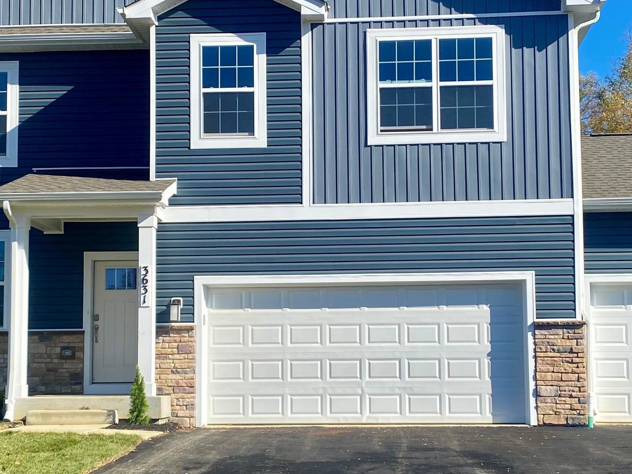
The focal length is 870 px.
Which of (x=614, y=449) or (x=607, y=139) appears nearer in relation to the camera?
(x=614, y=449)

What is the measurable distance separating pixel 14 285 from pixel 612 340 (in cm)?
899

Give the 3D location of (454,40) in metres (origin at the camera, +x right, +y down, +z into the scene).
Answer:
(2.05, -2.92, 13.05)

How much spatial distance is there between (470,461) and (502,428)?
2914 millimetres

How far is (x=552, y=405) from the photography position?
40.5 ft

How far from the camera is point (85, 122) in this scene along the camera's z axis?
14.4 meters

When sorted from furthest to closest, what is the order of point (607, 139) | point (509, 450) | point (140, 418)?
1. point (607, 139)
2. point (140, 418)
3. point (509, 450)

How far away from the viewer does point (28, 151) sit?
14343 mm

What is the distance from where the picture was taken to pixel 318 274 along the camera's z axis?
12.8 m

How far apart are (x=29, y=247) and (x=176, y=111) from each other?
3.41m

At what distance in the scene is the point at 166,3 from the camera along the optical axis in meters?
13.1

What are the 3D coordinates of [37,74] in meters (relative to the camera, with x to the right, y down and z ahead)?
(-4.61, -2.68, 14.55)

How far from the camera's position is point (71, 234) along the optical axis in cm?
1408

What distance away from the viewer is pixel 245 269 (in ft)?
42.2

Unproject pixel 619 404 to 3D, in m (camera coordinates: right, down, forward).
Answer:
(4.58, 2.53, 12.96)

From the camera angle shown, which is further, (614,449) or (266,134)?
(266,134)

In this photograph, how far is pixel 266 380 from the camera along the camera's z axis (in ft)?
41.9

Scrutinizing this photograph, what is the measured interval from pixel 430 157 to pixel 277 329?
11.2 feet

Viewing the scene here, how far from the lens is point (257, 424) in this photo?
12.7 meters

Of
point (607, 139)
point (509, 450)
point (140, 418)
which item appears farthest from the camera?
point (607, 139)

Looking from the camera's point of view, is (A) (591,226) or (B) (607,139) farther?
(B) (607,139)

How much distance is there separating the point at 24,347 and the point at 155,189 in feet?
10.5

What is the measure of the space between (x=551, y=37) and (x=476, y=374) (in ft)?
16.7
